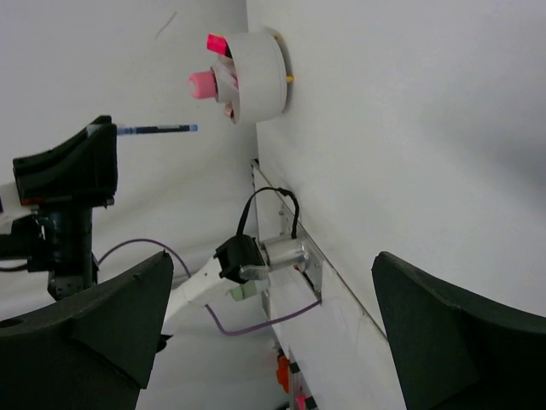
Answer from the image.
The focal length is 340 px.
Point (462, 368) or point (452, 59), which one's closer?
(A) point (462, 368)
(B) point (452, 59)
A
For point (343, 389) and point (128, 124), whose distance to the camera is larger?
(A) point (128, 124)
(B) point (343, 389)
A
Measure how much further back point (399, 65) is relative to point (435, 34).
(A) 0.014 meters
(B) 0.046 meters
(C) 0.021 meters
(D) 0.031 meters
B
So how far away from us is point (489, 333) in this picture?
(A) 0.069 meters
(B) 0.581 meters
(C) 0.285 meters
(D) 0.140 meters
A
